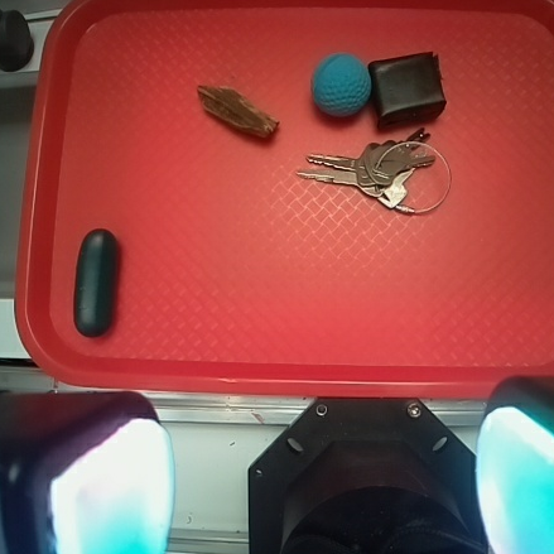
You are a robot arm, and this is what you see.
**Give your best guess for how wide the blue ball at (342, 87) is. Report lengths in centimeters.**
Just about 4.0 cm.

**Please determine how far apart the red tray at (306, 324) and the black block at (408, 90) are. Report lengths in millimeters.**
approx 174 mm

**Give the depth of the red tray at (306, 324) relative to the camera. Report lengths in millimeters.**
284 mm or so.

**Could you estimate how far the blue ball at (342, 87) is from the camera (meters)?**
Estimated at 0.269 m.

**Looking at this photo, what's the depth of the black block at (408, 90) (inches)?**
That's 11.0 in.

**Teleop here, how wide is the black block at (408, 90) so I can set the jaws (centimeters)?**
4.7 cm, roughly.

